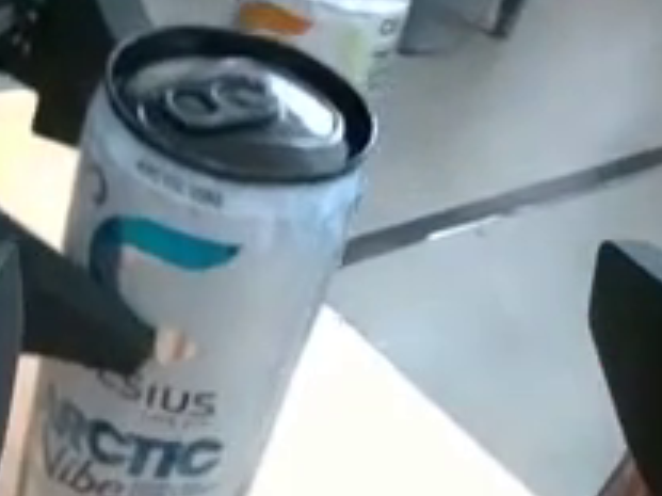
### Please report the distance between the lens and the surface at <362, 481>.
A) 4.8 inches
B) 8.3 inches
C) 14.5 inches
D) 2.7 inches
C)

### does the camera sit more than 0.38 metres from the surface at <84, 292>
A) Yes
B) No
B)

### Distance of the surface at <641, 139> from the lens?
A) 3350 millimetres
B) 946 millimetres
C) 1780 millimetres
A)

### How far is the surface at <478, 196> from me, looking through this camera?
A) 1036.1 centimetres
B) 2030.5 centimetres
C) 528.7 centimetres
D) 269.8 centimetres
D)

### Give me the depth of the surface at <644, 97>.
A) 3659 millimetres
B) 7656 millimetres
A)

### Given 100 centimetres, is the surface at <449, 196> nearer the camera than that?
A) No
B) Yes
A)

